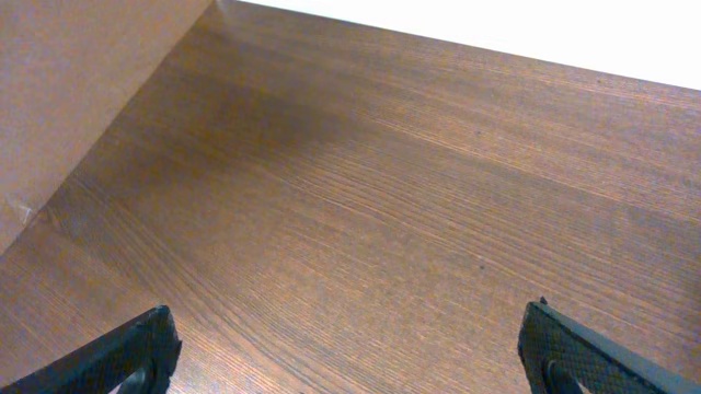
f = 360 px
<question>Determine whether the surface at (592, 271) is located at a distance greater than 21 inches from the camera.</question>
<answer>No.</answer>
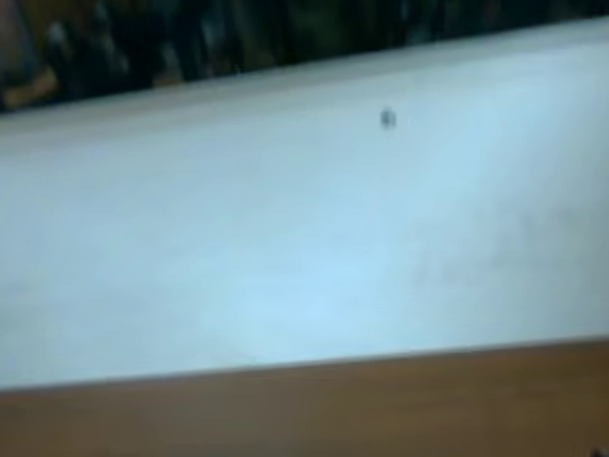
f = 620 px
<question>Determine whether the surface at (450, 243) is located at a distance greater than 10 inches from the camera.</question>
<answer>Yes.</answer>
